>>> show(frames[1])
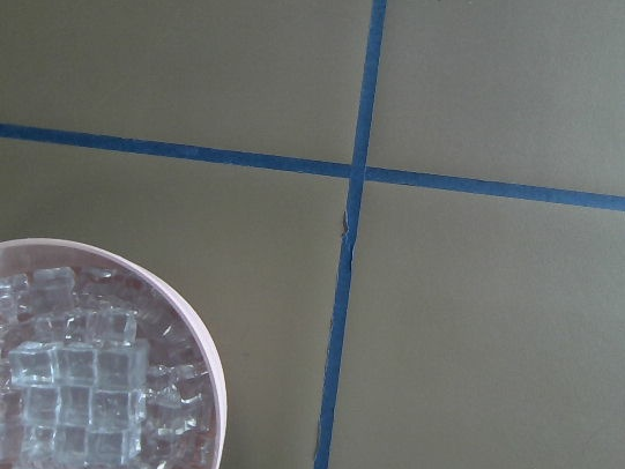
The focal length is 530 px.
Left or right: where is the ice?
left
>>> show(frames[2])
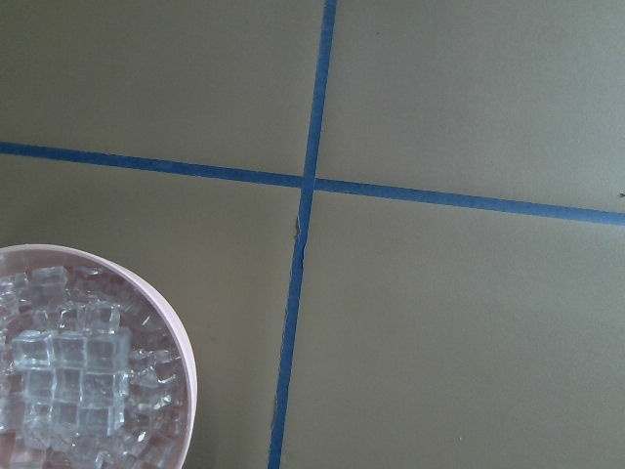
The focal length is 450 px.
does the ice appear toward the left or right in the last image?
left
